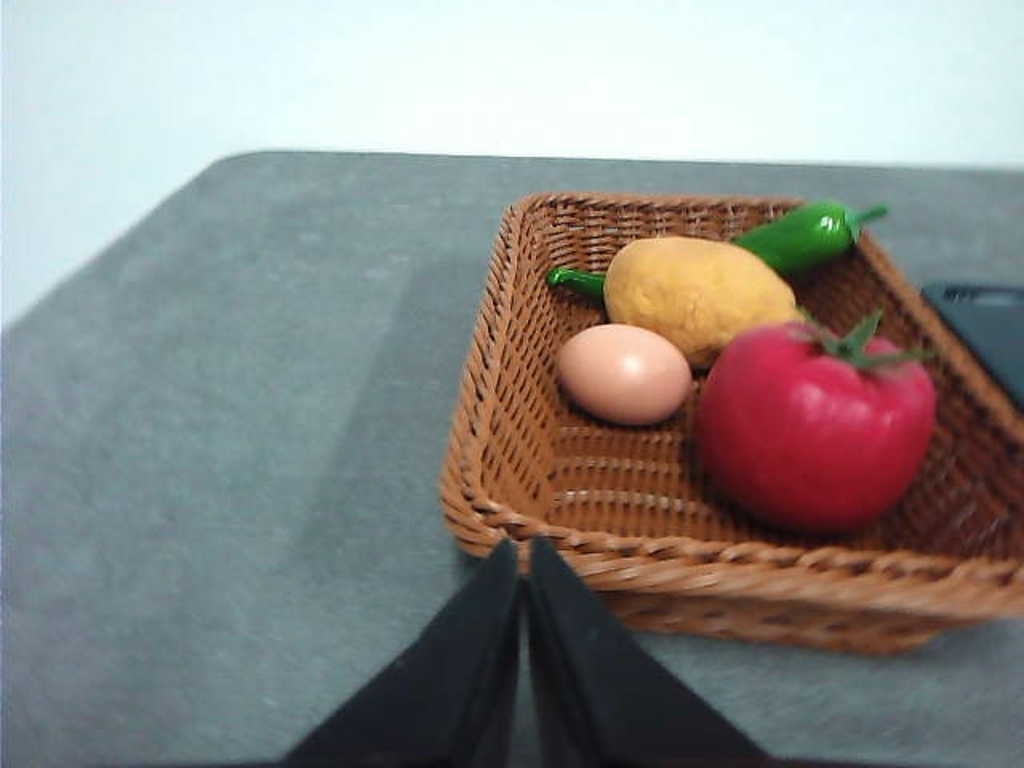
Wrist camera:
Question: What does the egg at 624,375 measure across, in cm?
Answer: 5.8 cm wide.

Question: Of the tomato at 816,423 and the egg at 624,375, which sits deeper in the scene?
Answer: It would be the egg.

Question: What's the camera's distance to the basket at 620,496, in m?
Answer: 0.292 m, roughly.

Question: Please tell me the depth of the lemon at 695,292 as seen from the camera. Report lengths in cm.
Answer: The depth is 33.6 cm.

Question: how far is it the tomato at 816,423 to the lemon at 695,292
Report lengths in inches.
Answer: Close to 4.5 in.

